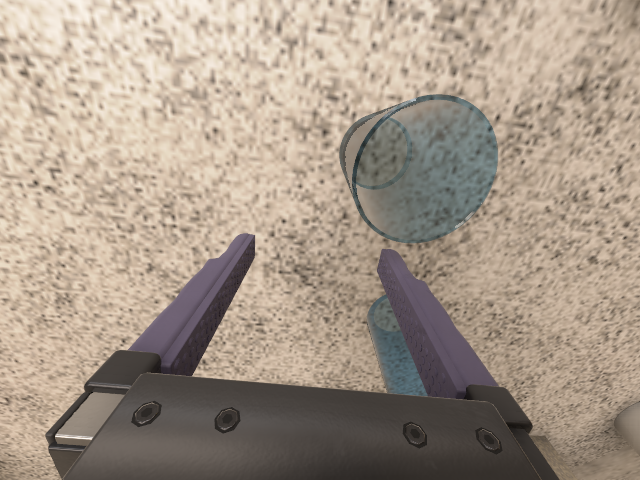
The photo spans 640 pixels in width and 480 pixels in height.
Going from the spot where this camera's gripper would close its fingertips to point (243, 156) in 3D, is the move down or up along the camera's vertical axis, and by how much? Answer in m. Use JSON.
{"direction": "up", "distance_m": 0.077}

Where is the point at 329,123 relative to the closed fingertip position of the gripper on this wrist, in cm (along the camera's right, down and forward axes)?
(0.9, -10.1, 3.5)

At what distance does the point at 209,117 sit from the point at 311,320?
21.8 centimetres

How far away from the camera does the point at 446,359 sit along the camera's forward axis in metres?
0.085

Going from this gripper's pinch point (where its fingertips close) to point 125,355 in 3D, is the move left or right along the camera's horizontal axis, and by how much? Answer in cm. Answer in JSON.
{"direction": "left", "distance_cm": 5.0}

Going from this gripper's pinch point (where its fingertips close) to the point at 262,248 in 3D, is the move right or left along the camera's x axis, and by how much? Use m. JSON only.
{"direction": "left", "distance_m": 0.054}

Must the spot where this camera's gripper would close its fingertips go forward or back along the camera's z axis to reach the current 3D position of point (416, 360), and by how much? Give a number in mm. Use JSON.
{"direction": "back", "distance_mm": 67}

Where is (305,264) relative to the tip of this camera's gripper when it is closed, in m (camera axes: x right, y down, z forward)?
(-0.013, 0.016, 0.088)

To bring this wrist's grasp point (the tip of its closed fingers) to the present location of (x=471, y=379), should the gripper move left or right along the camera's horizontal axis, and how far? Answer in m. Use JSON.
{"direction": "right", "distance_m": 0.047}

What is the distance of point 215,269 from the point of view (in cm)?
11.8

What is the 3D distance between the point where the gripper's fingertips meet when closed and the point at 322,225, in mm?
74

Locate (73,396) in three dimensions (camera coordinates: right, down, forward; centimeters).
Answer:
(-30.7, 19.5, 32.0)

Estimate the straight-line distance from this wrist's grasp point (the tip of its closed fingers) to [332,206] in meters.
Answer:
0.076

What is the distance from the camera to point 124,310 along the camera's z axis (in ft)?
0.884

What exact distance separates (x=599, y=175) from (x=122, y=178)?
415 millimetres

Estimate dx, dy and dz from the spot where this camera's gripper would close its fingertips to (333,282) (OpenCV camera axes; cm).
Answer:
(1.5, 3.5, 9.8)

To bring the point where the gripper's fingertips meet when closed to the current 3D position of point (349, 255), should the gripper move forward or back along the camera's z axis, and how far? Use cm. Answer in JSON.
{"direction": "forward", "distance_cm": 8.6}

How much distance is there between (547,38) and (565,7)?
1.9 cm

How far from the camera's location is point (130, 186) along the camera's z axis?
0.216 metres

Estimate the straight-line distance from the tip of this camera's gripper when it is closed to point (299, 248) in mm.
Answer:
82
